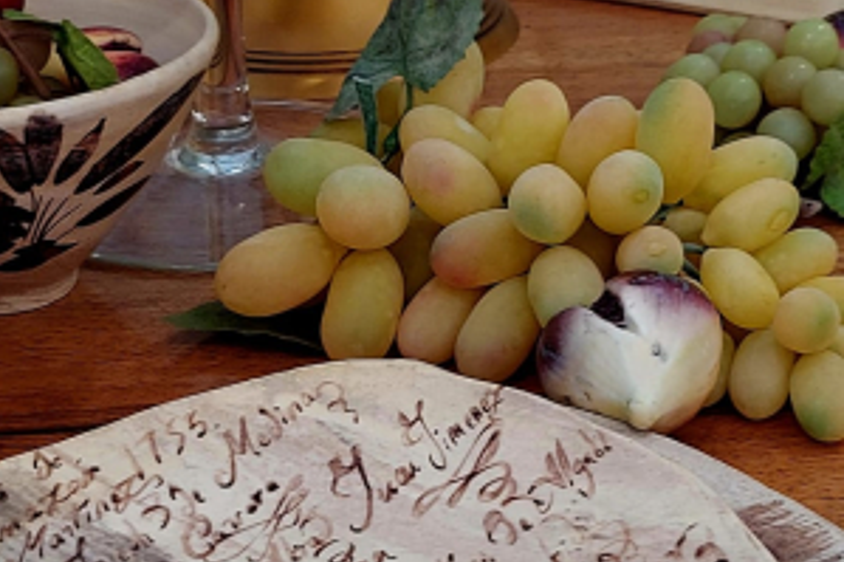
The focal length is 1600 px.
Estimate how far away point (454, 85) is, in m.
0.625
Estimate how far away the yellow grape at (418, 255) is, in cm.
58.9
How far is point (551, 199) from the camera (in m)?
0.528
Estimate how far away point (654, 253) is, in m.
0.536
